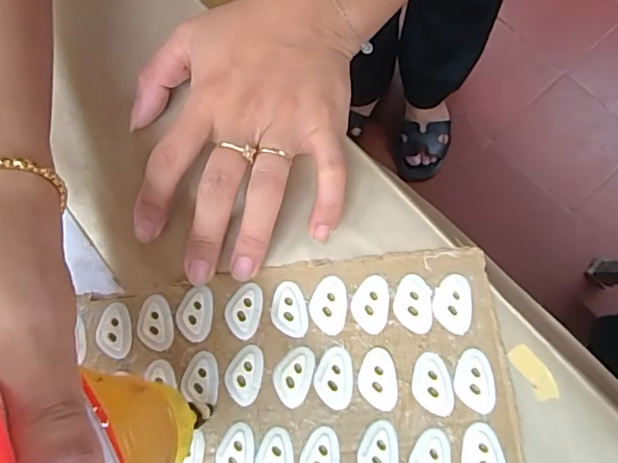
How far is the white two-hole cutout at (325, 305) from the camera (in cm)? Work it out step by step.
Edge pixels: (329, 275), (329, 335)
Physical size ≈ 2.8 cm
Apparent size = 335 − 275 = 60 px
Focal length ≈ 530 px
Distance from the camera = focal length × physical size / apparent size = 530 × 2.8 / 60 = 24.7 cm
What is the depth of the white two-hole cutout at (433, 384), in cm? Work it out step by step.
Edge pixels: (429, 351), (439, 416)
Physical size ≈ 2.9 cm
Apparent size = √((439 − 429)² + (416 − 351)²) = 66 px
Distance from the camera = focal length × physical size / apparent size = 530 × 2.9 / 66 = 23.3 cm
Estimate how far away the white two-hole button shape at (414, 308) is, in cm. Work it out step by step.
Edge pixels: (411, 273), (413, 332)
Physical size ≈ 2.8 cm
Apparent size = √((413 − 411)² + (332 − 273)²) = 59 px
Distance from the camera = focal length × physical size / apparent size = 530 × 2.8 / 59 = 25.2 cm
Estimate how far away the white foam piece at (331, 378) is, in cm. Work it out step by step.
Edge pixels: (334, 346), (334, 410)
Physical size ≈ 2.9 cm
Apparent size = 410 − 346 = 64 px
Distance from the camera = focal length × physical size / apparent size = 530 × 2.9 / 64 = 24.0 cm
